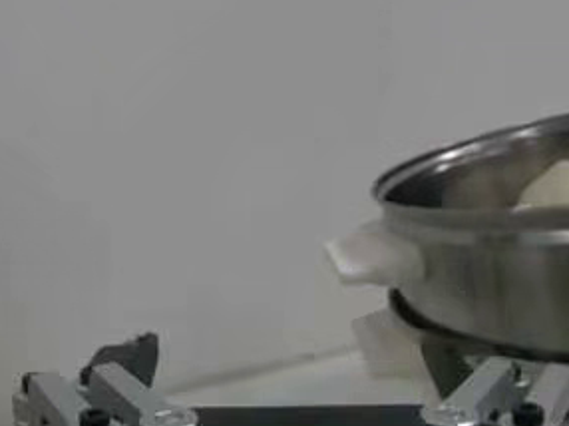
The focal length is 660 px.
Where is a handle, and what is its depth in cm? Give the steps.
Position in the image: (373, 255)
Edge pixels: (337, 270), (414, 244)
Apparent span = sqrt((414 - 337)^2 + (270 - 244)^2) = 81 px
Real span ≈ 4.4 cm
Distance = focal length * real span / apparent span = 660 * 4.4 / 81 = 35.9 cm
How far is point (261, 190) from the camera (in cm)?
69.6
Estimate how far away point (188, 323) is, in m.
0.719
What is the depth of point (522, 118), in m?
0.687
